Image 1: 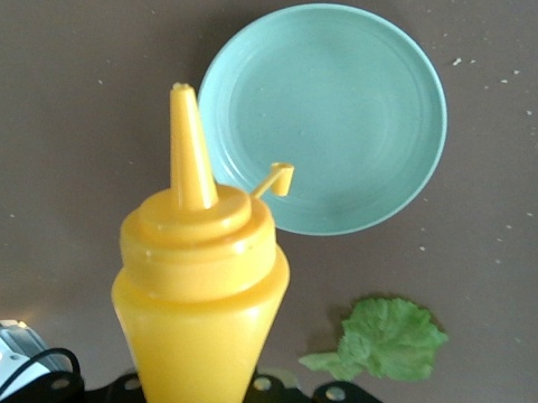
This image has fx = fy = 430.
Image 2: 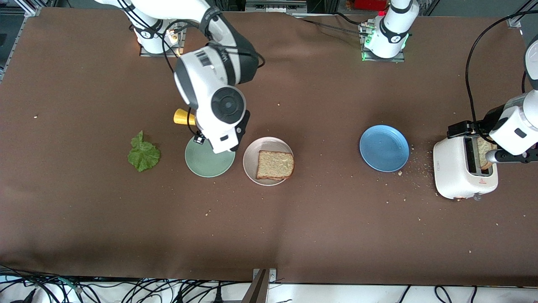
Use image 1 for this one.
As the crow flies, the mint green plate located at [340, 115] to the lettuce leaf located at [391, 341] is 0.273 m.
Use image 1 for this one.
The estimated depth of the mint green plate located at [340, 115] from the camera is 0.359 m.
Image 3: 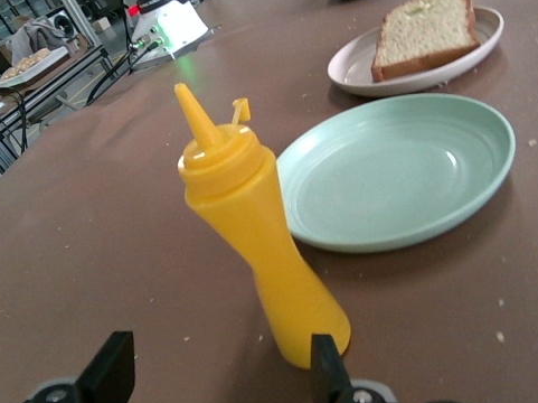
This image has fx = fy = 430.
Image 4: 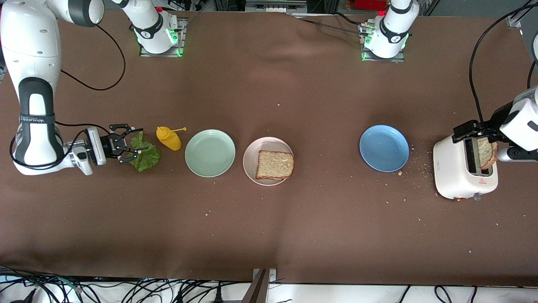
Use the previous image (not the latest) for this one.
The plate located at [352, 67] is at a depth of 0.562 m.
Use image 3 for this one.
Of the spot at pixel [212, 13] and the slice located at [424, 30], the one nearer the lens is the slice located at [424, 30].
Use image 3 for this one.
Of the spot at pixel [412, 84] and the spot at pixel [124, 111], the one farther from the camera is the spot at pixel [124, 111].
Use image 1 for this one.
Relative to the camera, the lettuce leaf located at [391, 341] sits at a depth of 0.488 m.
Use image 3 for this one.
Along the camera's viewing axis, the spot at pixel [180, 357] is 0.305 m out.
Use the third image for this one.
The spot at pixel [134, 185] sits 0.564 m from the camera.
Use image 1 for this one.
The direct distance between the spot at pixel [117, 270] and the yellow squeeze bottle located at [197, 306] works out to 0.450 m.
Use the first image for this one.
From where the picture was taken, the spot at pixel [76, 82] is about 0.384 m away.
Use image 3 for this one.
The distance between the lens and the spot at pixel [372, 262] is 0.306 m.
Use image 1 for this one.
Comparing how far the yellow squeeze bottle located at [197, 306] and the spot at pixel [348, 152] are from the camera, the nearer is the yellow squeeze bottle located at [197, 306].
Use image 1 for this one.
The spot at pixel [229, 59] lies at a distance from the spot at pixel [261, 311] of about 0.268 m.
